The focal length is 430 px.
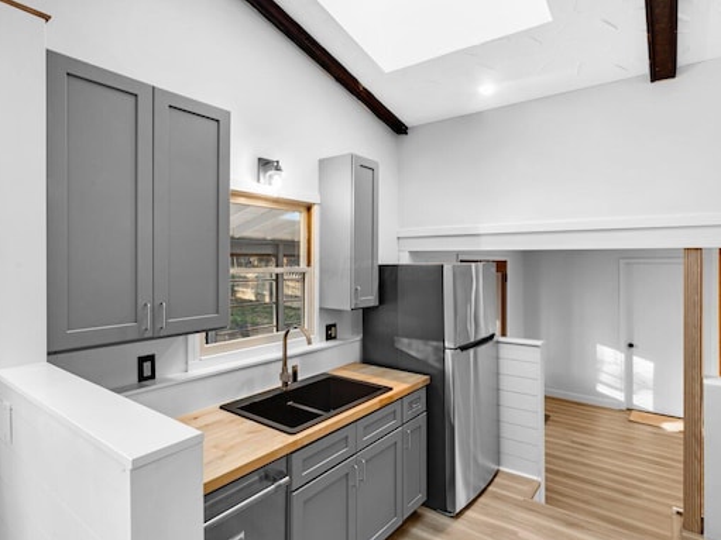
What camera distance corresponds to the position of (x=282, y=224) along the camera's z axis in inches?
110

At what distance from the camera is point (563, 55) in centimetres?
268

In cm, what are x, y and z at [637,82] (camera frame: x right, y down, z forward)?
(177, -120, 280)

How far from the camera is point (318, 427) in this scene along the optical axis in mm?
1938

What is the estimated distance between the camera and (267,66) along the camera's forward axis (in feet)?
8.48

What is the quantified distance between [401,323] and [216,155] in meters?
1.74

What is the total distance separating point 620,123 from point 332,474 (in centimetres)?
278

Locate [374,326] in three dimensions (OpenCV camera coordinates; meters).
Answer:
(0.10, 0.42, 3.23)

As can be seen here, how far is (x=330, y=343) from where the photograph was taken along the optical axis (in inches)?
119

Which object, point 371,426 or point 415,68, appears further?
point 415,68

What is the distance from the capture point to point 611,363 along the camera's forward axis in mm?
5581

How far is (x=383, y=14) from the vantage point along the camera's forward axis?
2.77 metres

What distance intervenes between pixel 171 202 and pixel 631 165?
2.79 metres

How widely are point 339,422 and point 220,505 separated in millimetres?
686

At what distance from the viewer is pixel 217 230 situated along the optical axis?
1897 millimetres

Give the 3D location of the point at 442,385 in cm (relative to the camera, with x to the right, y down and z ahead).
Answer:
(53, 76, 286)

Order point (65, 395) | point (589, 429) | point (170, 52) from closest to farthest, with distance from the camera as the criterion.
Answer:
point (65, 395) → point (170, 52) → point (589, 429)

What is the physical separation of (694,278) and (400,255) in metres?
2.06

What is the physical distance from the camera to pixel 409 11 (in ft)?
8.95

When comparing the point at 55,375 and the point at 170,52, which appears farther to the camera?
the point at 170,52

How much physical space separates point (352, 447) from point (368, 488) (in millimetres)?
314

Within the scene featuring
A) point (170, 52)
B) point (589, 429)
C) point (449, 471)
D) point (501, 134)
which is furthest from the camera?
point (589, 429)

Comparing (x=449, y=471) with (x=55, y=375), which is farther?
(x=449, y=471)
